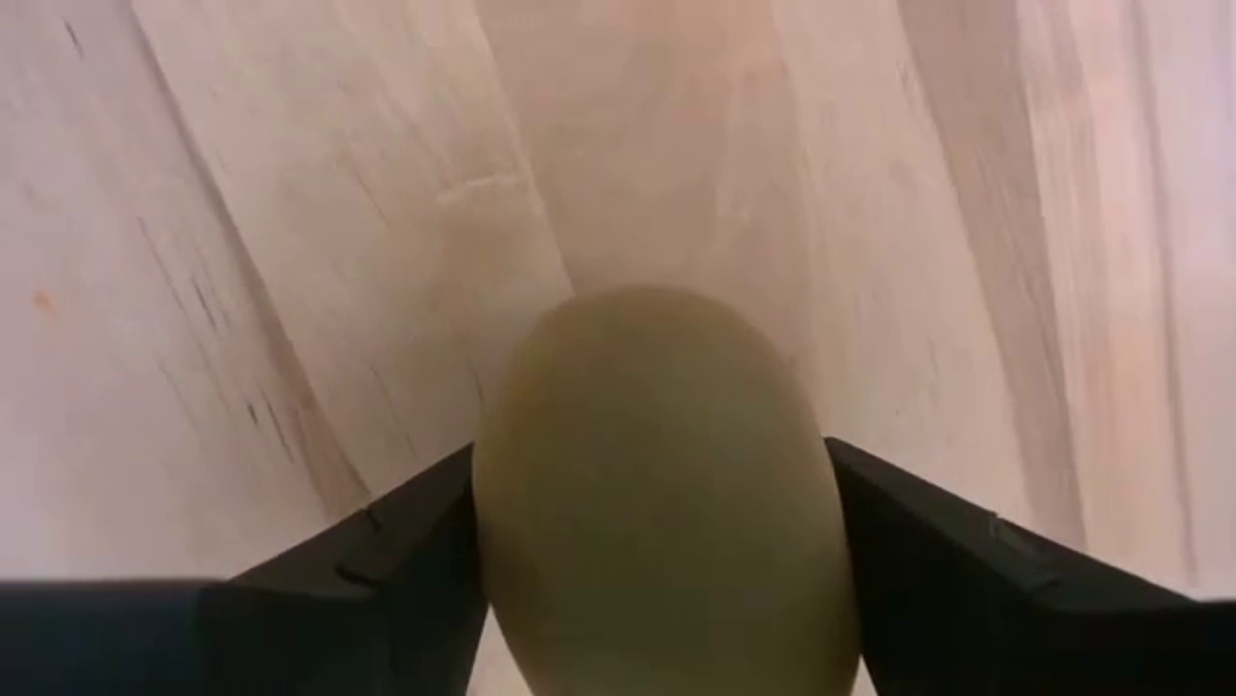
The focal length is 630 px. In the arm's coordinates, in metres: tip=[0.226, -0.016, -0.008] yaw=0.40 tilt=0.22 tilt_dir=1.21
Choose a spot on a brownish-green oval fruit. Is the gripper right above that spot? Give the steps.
Brownish-green oval fruit: pixel (657, 482)
Where the gripper would land: (672, 459)
Error right in the image ≈ -0.011 m
Error up in the image ≈ 0.010 m (measured in the arm's xy plane; from this camera angle, the point appears below the landing spot)
Image right, in the arm's axes = (cos(yaw), sin(yaw)) = (cos(0.40), sin(0.40)) = (0.921, 0.389)
Image up, in the arm's axes = (-sin(yaw), cos(yaw)) = (-0.389, 0.921)
Move = error right × image right + error up × image up = -0.011 × (0.921, 0.389) + 0.010 × (-0.389, 0.921) = (-0.014, 0.005) m
Target = tip + move = (0.226, -0.016) + (-0.014, 0.005) = (0.212, -0.011) m
Distance to move = √((-0.014)² + 0.005²) = 0.015 m
Lined up (within 0.02 m)? 0.015 < 0.02, so yes
